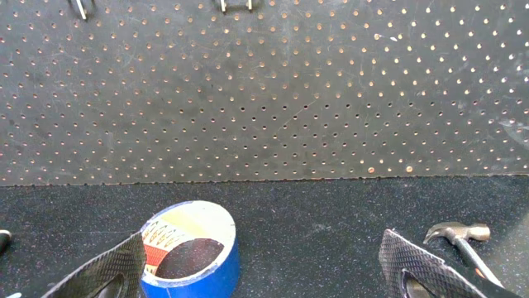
Cropping steadily from the right border, which object starts losing pixels first: the hammer seen at (455,231) or the tape roll seen at (188,234)?
Answer:
The hammer.
Which direction, right or left, is a sideways-moving arm going if it passes over the hammer seen at (455,231) before the tape roll seen at (188,234)?
Answer:
Left.
